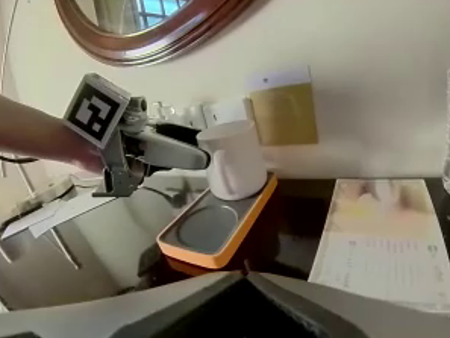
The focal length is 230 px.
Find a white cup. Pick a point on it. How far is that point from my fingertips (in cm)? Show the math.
Where the fingertips would meet: pixel (233, 262), depth ~ 10.7 cm
White cup: pixel (235, 173), depth ~ 28.9 cm
Forward = object depth - fingertip depth = 28.9 - 10.7 = 18.2 cm
Right of the fingertips ~ -0.8 cm
Down from the fingertips ~ -3.0 cm
Distance = sqrt(forward**2 + right**2 + down**2) = sqrt(18.2**2 + (-0.8)**2 + (-3.0)**2) = 18.5 cm
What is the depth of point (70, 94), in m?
0.622
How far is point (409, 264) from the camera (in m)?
0.155
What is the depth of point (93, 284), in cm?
22.2
